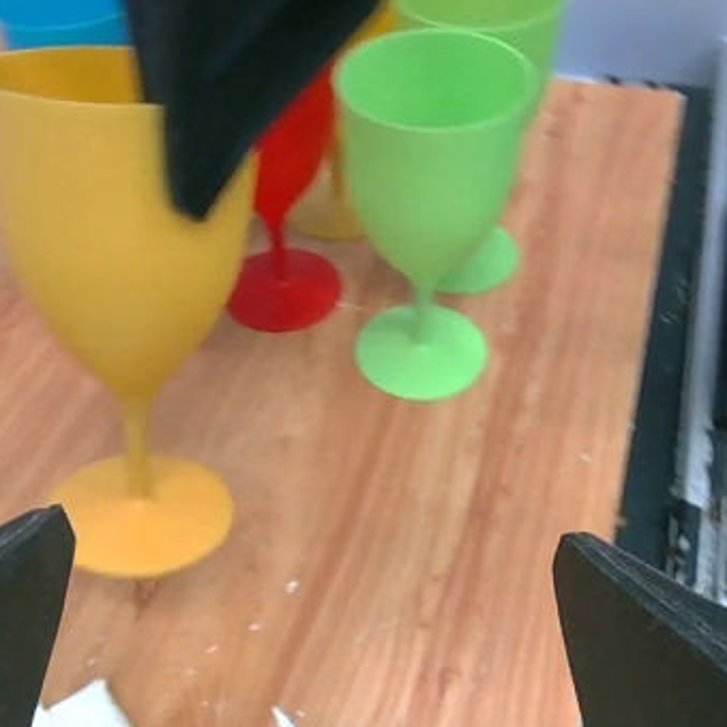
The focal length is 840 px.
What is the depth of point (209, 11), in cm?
19.9
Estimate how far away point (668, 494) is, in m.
0.421
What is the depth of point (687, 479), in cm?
41.9
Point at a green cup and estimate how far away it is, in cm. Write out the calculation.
Position in the image: (436, 104)
Edge pixels: (434, 31), (462, 388)
Span in the image = √((462 − 434)² + (388 − 31)²) = 358 px
Actual span ≈ 18.1 cm
Distance from the camera = focal length × actual span / span in the image = 840 × 18.1 / 358 = 42.5 cm
